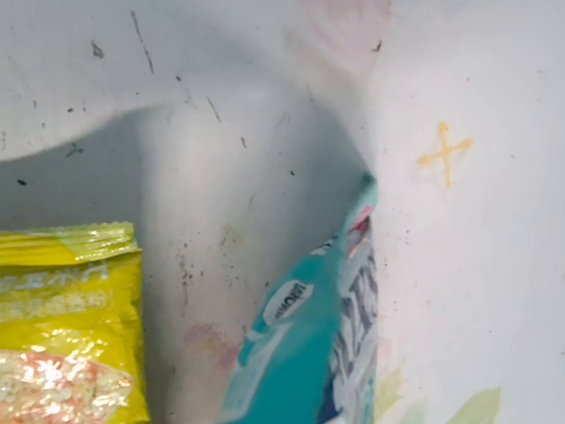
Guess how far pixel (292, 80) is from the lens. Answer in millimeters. 162 millimeters
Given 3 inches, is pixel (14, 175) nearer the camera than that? no
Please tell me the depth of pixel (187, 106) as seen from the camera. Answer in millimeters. 152 millimeters
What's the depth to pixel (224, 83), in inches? 6.1 inches
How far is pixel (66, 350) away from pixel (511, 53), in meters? 0.198 meters
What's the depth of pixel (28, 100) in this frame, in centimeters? 13.7 centimeters
